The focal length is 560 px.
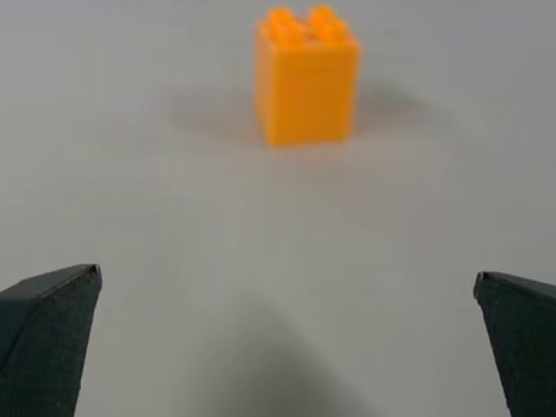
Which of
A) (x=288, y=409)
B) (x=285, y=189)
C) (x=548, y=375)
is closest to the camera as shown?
(x=548, y=375)

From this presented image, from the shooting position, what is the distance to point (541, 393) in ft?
0.26

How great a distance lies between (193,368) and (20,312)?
70 millimetres

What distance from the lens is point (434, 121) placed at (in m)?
0.26

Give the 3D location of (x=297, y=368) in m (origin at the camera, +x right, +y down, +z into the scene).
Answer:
(0.005, 0.040, 0.137)

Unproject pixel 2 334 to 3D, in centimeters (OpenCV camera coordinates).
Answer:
(-3.4, 1.5, 6.6)

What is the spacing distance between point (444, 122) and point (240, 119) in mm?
92

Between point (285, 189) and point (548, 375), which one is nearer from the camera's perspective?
point (548, 375)

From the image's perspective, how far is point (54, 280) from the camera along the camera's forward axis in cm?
8.6

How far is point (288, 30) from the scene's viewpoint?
0.22 metres

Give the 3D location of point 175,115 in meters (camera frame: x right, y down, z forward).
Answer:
(-0.047, -0.042, 0.256)

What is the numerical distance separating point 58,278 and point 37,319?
0.053ft

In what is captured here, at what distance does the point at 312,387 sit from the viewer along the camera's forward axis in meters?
0.13

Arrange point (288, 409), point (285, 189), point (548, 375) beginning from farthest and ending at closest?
point (285, 189) → point (288, 409) → point (548, 375)

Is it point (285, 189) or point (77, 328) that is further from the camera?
point (285, 189)

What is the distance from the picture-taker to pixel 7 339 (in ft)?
0.21

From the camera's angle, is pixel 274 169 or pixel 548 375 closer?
pixel 548 375

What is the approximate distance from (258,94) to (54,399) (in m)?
0.19

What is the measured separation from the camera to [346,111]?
0.23 meters

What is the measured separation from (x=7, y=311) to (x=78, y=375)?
0.02 meters

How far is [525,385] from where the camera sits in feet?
0.28

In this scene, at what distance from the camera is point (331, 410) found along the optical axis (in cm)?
12.7
